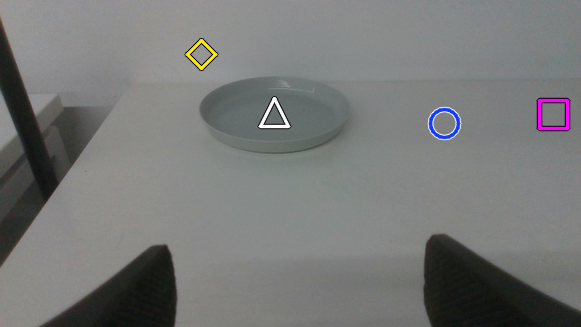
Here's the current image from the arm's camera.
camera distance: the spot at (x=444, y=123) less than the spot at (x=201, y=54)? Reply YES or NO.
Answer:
YES
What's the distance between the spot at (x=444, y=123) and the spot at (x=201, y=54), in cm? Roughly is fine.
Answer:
34
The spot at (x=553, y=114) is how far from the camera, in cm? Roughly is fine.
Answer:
53
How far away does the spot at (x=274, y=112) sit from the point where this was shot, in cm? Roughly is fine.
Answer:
53
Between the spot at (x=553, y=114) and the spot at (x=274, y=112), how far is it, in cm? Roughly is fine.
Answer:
36
